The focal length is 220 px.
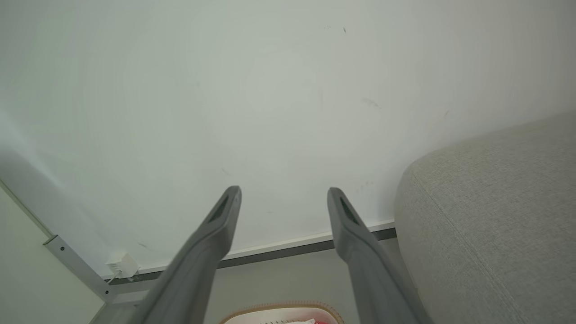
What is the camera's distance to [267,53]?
481mm

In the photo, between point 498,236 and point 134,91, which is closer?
point 498,236

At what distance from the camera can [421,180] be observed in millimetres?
380

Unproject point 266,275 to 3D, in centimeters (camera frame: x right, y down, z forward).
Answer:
(-6.9, 32.8, 74.8)

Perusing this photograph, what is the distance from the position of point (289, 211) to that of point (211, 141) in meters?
0.309

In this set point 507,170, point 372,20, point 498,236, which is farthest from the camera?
point 372,20

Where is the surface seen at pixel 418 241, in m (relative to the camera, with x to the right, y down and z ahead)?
(0.215, 0.101, 0.351)

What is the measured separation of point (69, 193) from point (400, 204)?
3.476 ft

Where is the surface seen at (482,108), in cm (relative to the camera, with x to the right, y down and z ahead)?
(45.2, -16.6, 48.4)

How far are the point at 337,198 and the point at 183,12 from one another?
57.3cm

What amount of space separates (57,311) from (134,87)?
2.399ft

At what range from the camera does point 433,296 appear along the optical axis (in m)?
0.312

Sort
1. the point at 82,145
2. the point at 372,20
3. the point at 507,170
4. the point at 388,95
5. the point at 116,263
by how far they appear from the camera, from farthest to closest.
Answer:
the point at 116,263, the point at 82,145, the point at 388,95, the point at 372,20, the point at 507,170

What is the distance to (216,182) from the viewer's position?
66.2 cm

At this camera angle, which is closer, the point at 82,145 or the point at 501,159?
the point at 501,159

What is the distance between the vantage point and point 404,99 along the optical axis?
0.495 m

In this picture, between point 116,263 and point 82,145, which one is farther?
point 116,263

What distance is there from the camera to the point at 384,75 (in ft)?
1.563

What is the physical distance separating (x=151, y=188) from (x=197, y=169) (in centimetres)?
19.0

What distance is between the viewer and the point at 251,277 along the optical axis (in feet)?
2.499

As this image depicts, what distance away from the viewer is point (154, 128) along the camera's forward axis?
59.9cm

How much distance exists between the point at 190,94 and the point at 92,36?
10.37 inches

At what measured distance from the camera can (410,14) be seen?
41.7 cm
